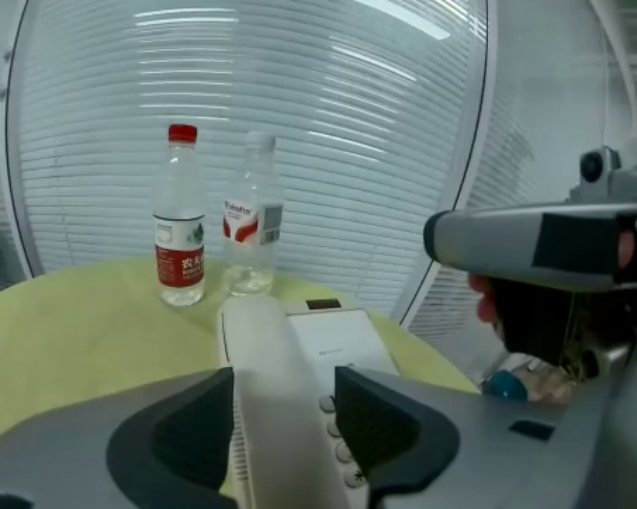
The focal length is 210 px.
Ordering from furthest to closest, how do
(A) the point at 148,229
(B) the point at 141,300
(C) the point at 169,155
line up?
(A) the point at 148,229 > (B) the point at 141,300 > (C) the point at 169,155

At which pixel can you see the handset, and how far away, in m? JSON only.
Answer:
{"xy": [280, 454], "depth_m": 0.103}

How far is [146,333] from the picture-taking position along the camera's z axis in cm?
18.9

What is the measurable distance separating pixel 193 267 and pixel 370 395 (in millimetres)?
249

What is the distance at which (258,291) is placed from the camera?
267 mm

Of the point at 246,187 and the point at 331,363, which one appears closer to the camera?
the point at 331,363

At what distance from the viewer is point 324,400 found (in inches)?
5.59

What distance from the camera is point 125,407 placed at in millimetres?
38

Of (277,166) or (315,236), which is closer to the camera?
(277,166)

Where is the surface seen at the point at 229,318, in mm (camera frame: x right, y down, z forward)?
(-75, 55, 165)

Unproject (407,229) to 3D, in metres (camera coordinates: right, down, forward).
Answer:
(0.221, -0.062, 0.518)

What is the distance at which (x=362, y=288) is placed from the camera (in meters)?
0.565

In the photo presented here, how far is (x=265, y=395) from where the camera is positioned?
0.419 feet

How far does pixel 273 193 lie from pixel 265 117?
8.77 inches

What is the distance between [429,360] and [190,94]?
0.587 m

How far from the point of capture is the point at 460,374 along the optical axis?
10.33 inches

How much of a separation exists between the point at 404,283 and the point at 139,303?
0.612 meters

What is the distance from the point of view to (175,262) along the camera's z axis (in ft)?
0.718
